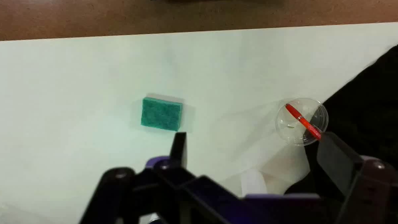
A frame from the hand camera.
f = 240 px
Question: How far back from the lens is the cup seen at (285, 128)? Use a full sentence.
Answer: From the viewpoint of this photo, the cup seen at (285, 128) is 52.6cm away.

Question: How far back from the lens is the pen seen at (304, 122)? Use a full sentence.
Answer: From the viewpoint of this photo, the pen seen at (304, 122) is 47.7cm away.

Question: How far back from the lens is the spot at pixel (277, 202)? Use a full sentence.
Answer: From the viewpoint of this photo, the spot at pixel (277, 202) is 9.2cm away.

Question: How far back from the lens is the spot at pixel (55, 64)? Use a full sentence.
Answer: From the viewpoint of this photo, the spot at pixel (55, 64) is 52.5cm away.

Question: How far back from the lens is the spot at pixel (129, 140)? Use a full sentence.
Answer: From the viewpoint of this photo, the spot at pixel (129, 140) is 56.5cm away.

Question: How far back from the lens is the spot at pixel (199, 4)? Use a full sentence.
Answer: From the viewpoint of this photo, the spot at pixel (199, 4) is 115.3cm away.

